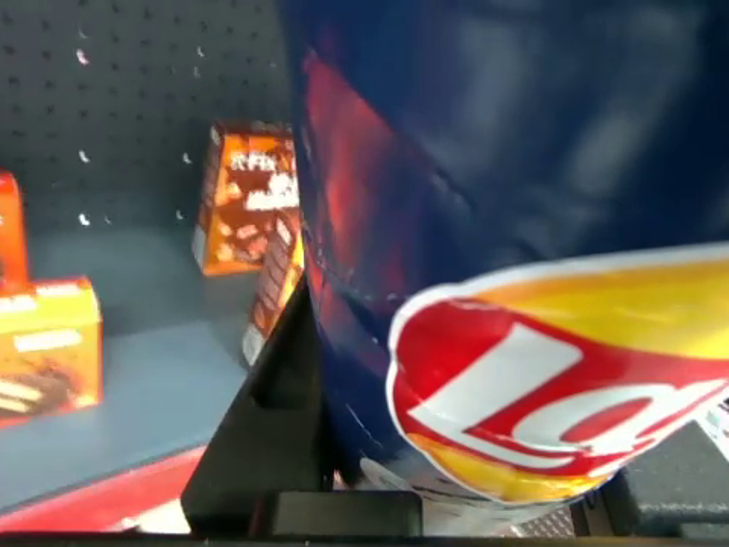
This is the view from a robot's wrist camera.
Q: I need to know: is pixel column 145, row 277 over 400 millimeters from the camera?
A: yes
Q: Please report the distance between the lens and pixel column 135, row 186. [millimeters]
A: 526 millimeters
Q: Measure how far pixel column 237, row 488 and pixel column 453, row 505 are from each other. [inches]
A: 1.3 inches
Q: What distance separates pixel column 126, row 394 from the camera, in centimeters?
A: 41.0 centimeters
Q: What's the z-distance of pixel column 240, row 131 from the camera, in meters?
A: 0.459 meters
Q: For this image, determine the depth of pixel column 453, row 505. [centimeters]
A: 7.7 centimeters
